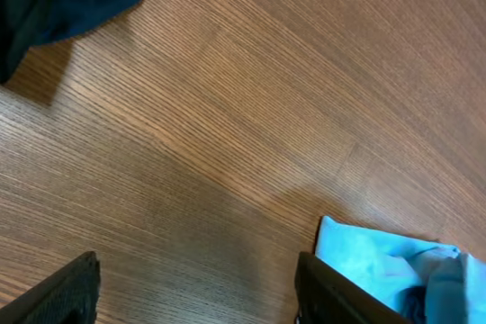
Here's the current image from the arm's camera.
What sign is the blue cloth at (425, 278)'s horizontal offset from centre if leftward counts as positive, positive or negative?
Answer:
Negative
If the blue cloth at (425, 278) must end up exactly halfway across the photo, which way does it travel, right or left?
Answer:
Left
